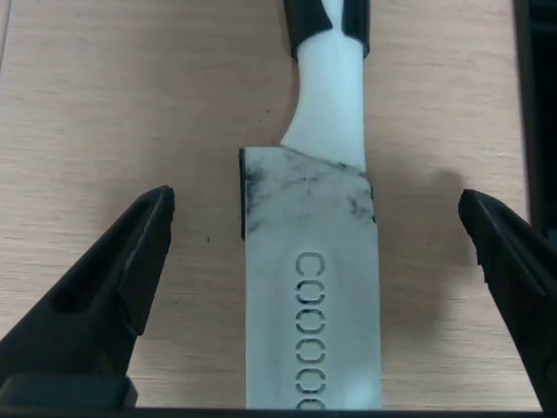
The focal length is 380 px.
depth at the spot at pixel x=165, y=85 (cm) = 15
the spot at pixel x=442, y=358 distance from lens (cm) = 14
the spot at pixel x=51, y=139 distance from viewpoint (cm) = 14
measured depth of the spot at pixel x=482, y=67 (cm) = 15
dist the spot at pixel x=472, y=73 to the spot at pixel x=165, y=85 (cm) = 12
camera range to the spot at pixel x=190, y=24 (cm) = 15
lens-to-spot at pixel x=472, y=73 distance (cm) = 15
